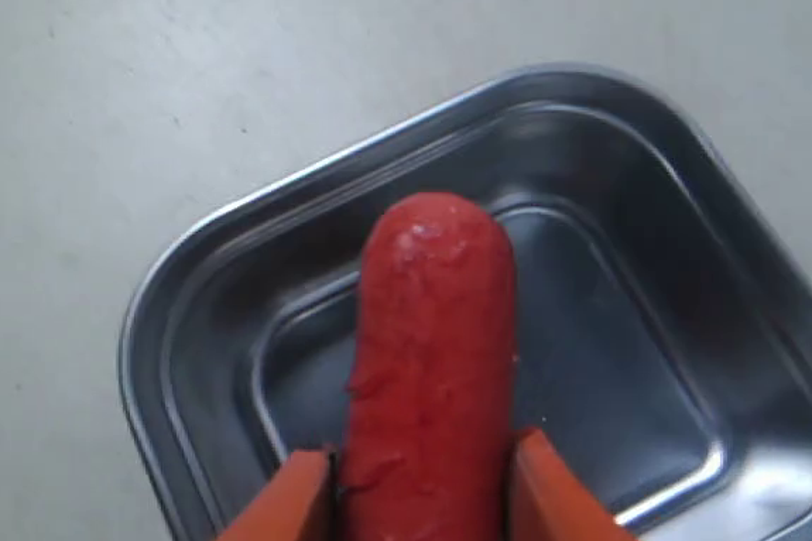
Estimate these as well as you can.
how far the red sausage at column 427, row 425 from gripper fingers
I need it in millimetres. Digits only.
24
